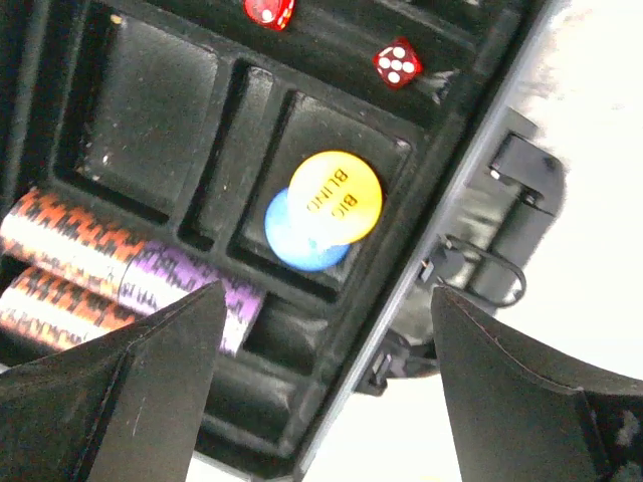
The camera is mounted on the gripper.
The blue disc at (x=295, y=248) has a depth from the camera of 24cm.
The yellow BIG BLIND button at (x=334, y=188) has a width of 5cm.
The straight-line distance between the yellow BIG BLIND button at (x=334, y=188) and the blue disc at (x=295, y=248) is 4cm.
